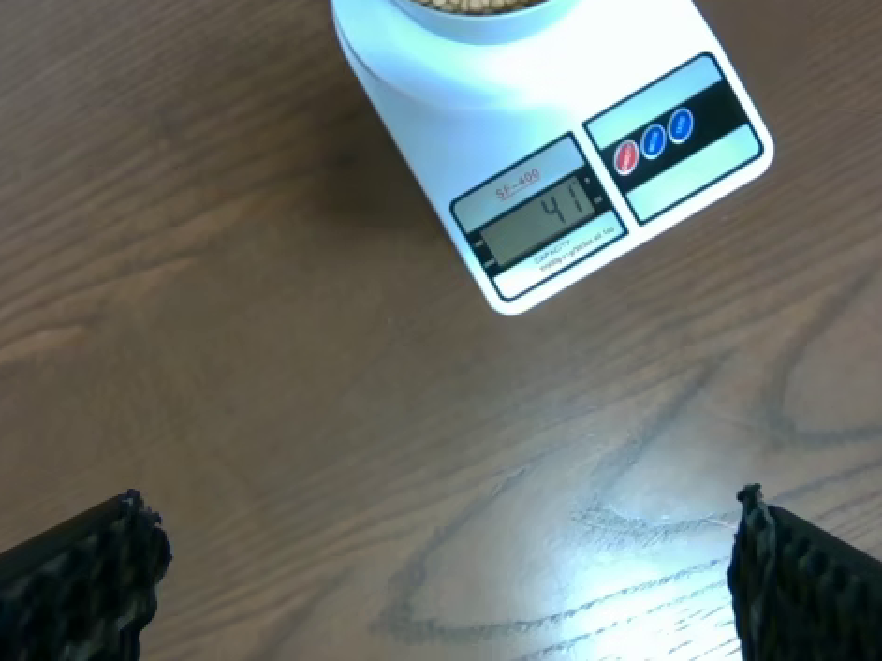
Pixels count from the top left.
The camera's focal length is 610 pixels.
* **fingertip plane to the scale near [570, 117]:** 22 centimeters
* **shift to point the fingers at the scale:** 6 centimeters right and 4 centimeters up
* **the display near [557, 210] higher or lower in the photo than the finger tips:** higher
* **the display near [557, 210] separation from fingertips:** 22 centimeters
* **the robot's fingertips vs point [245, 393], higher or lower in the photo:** lower
